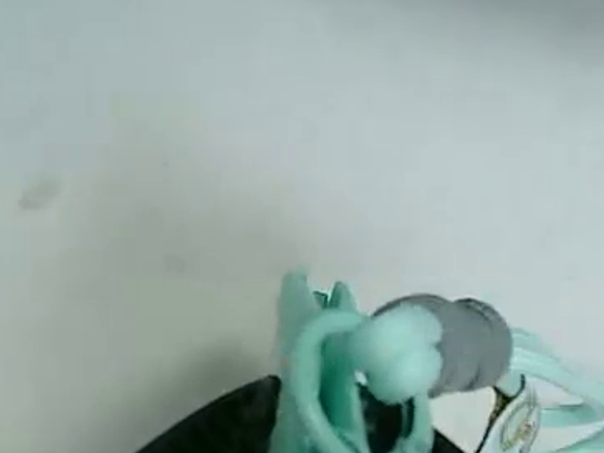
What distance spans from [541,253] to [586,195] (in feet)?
0.111

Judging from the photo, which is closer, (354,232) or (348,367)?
(348,367)

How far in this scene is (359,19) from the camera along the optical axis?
37.9 cm

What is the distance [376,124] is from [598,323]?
0.133 meters

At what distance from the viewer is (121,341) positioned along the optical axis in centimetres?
33.0

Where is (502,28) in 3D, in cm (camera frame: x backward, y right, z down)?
(-36.7, 9.7, -9.5)

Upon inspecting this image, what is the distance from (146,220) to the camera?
34.7 centimetres

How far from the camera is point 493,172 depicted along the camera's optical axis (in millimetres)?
344

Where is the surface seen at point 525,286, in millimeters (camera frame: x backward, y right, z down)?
(-327, 98, 26)

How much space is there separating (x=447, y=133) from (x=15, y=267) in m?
0.209

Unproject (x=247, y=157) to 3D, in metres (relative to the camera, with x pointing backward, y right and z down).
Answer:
(-0.356, -0.026, -0.032)

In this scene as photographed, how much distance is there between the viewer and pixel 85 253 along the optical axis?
0.345 m

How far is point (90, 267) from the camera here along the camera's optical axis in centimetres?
34.3

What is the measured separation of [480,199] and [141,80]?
0.577ft

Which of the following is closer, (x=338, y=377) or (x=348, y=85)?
(x=338, y=377)

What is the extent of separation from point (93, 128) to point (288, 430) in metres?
0.287

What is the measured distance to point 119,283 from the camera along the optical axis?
1.110ft

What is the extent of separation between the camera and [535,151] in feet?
1.133

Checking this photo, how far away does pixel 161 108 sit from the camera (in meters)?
0.371

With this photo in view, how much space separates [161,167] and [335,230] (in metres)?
0.088
